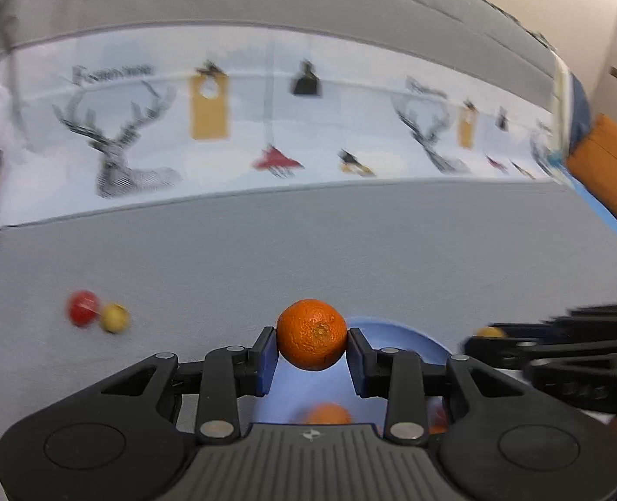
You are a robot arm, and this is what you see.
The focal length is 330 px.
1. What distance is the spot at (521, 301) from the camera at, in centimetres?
Roughly 38.3 centimetres.
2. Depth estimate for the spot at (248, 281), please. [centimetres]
It's 32.7 centimetres away.
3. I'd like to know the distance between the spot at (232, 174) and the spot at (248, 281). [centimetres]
Approximately 20.1 centimetres.
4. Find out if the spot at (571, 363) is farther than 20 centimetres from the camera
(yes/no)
no
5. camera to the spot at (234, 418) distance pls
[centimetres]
It's roughly 6.5 centimetres from the lens.
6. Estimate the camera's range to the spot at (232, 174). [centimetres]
46.0 centimetres from the camera.
